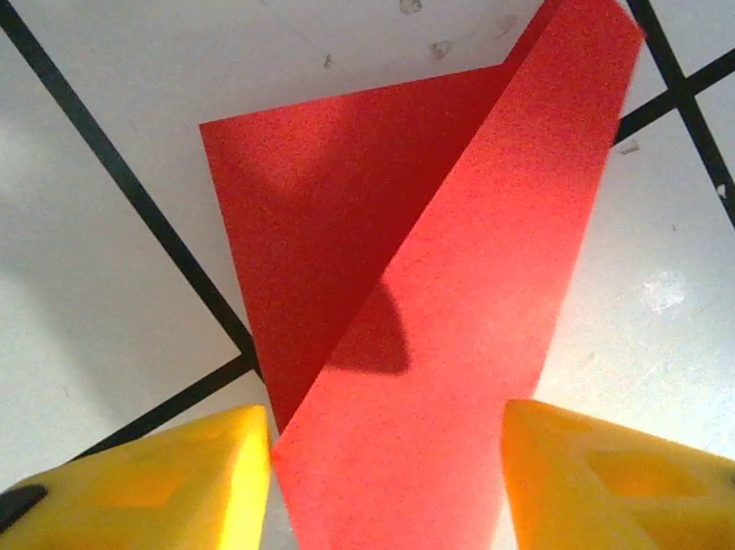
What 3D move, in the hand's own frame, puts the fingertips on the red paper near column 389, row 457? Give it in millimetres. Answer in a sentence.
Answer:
The hand-frame displacement from the fingertips to the red paper near column 389, row 457 is 1 millimetre to the right, 10 millimetres down and 3 millimetres forward.
